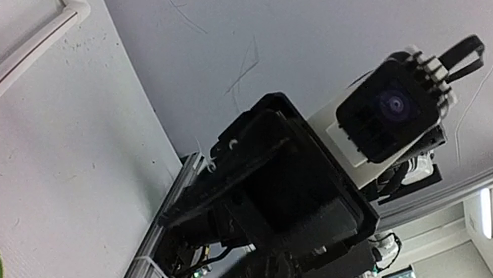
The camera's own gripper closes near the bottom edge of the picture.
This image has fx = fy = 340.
Q: Tell me the along-axis distance from the gripper's tips to the white pipe at <5, 74>.
a: 104 millimetres
b: 146 millimetres
c: 206 millimetres
A: c: 206 millimetres
Q: If the gripper were to line up with the white pipe at <5, 74>, would it shift left or right?
a: left
b: right
A: a: left
